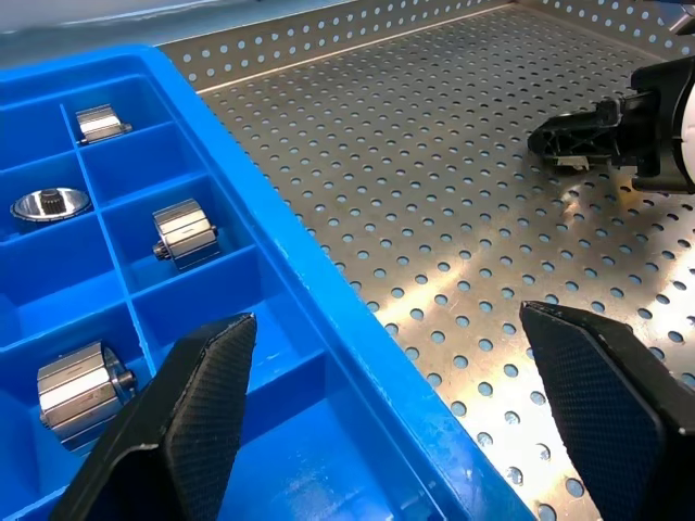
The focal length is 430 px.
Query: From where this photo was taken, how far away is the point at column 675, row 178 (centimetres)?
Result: approx. 24.0 centimetres
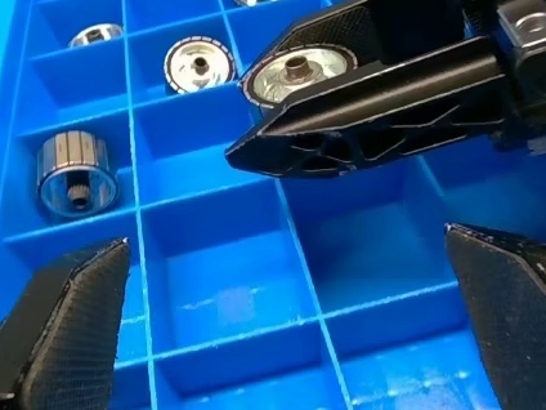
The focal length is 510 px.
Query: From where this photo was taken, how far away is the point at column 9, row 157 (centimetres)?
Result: approx. 19.2 centimetres
